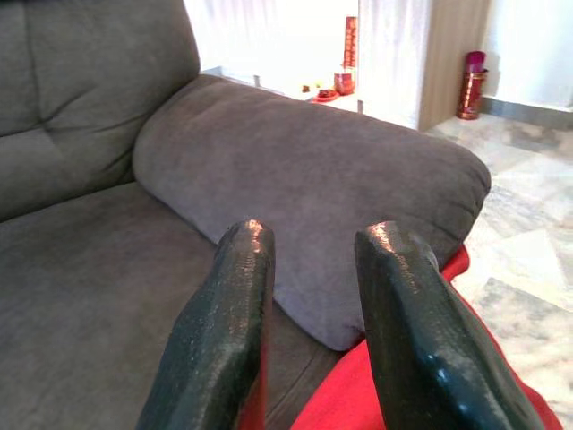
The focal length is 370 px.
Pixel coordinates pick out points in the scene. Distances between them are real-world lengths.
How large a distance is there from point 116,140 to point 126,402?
48.6 cm

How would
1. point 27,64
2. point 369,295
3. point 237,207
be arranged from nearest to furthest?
point 369,295 → point 237,207 → point 27,64

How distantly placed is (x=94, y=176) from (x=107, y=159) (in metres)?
0.04

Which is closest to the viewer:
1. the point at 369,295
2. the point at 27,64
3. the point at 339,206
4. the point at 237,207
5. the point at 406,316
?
the point at 406,316

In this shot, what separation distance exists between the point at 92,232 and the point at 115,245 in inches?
2.37

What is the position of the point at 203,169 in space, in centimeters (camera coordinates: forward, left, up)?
(51.4, 12.2, 6.4)

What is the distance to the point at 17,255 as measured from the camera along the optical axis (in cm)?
49.8

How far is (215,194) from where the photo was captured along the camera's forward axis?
0.48m

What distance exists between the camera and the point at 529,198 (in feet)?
4.20

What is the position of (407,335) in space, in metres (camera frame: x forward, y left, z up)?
(0.061, -0.020, -0.020)

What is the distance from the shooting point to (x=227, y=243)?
0.09 m

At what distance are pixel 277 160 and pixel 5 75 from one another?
1.584 ft

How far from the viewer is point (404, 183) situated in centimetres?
36.2

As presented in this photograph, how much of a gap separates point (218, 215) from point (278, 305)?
5.86 inches

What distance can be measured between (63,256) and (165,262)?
0.15 metres

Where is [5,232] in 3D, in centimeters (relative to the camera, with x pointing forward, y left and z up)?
(55.1, 43.3, -2.7)

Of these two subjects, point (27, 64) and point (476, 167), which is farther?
point (27, 64)

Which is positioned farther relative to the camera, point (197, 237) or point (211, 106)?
point (211, 106)

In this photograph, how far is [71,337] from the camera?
0.38m

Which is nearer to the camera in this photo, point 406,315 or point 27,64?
point 406,315

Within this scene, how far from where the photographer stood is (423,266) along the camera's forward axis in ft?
0.24

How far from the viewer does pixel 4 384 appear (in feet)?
1.11

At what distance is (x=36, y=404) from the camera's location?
12.79 inches
